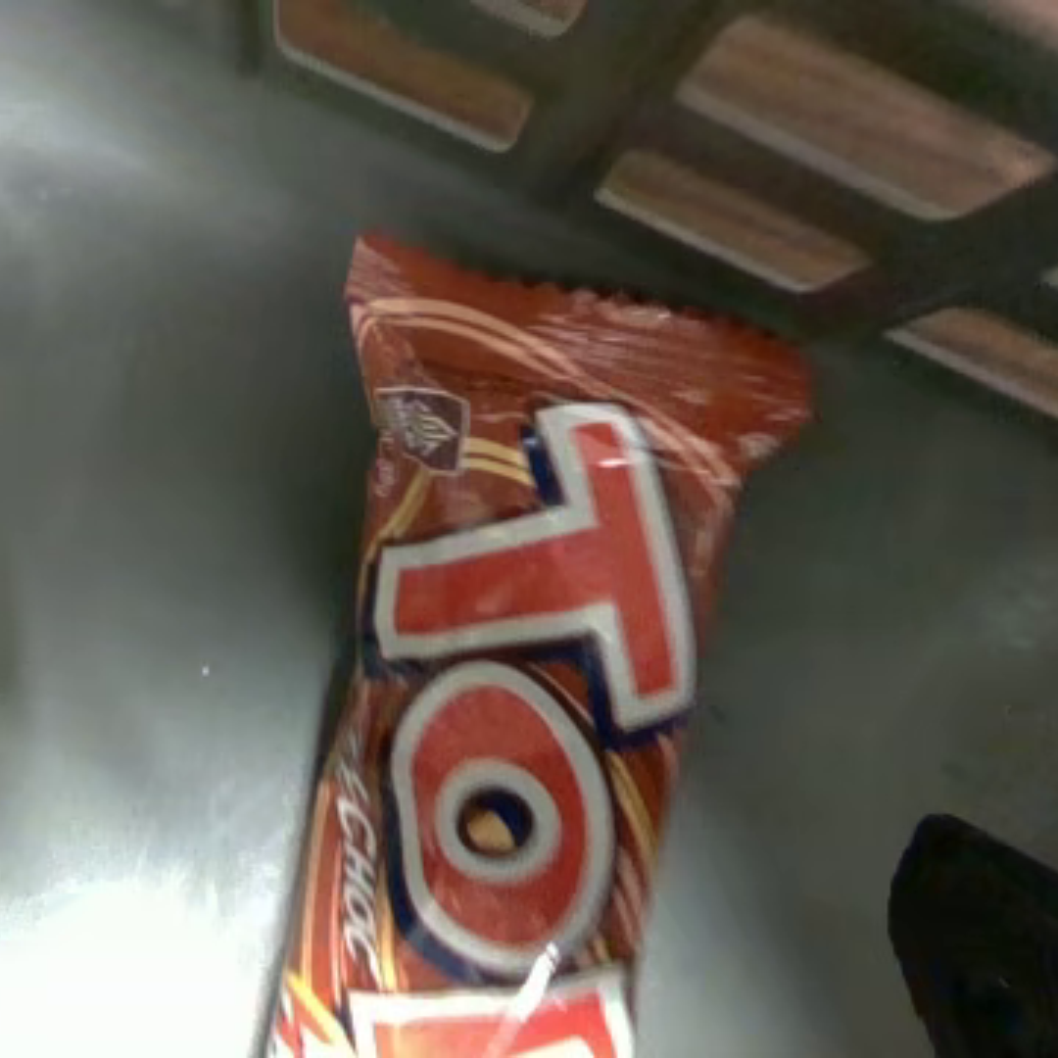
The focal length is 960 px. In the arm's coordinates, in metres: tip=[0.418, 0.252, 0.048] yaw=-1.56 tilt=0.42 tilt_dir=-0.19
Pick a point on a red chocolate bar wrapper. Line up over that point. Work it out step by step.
Red chocolate bar wrapper: pixel (518, 662)
Going straight down, the gripper lands at: (416, 847)
Error right in the image ≈ 0.011 m
Error up in the image ≈ 0.020 m
Image right, in the arm's axes = (cos(yaw), sin(yaw)) = (cos(-1.56), sin(-1.56)) = (0.011, -1.000)
Image up, in the arm's axes = (-sin(yaw), cos(yaw)) = (1.000, 0.011)
Move = error right × image right + error up × image up = 0.011 × (0.011, -1.000) + 0.020 × (1.000, 0.011) = (0.020, -0.011) m
Goal = tip + move = (0.418, 0.252) + (0.020, -0.011) = (0.438, 0.241) m
Distance to move = √(0.020² + (-0.011)²) = 0.023 m
Lined up to begin with (within 0.02 m)? 0.023 ≥ 0.02, so no
